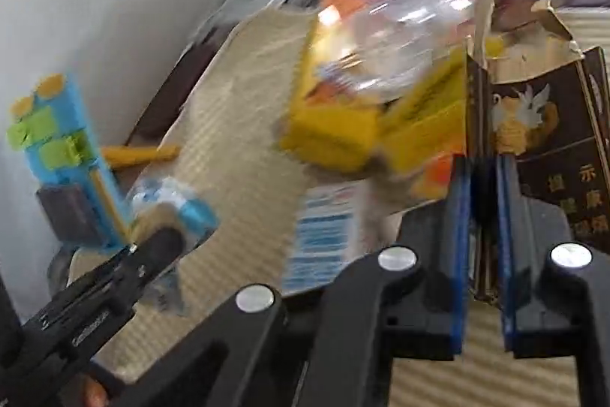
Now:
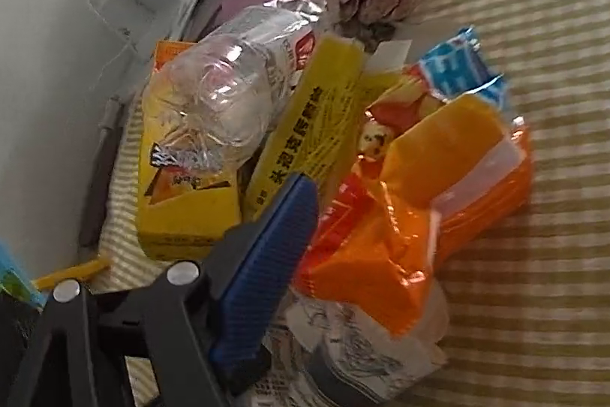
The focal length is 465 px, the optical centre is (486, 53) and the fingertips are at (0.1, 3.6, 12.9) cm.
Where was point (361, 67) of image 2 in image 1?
[497, 58]
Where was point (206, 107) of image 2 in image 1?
[381, 50]
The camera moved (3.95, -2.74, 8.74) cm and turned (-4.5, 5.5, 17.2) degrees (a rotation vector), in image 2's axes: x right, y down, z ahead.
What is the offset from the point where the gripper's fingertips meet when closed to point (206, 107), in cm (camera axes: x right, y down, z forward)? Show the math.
Same point in image 1: (381, 50)
Lens distortion: too large to triangulate
Depth by eye ≈ 17.6 cm
Right of the camera ≈ -12.3 cm
Down from the camera ≈ 2.3 cm
From the fingertips = (right, down, depth) - fingertips = (-12.3, 2.3, 17.6) - (0.1, 3.6, 12.9) = (-12.4, -1.3, 4.7) cm
If I closed now, would that point be between the fingertips? no
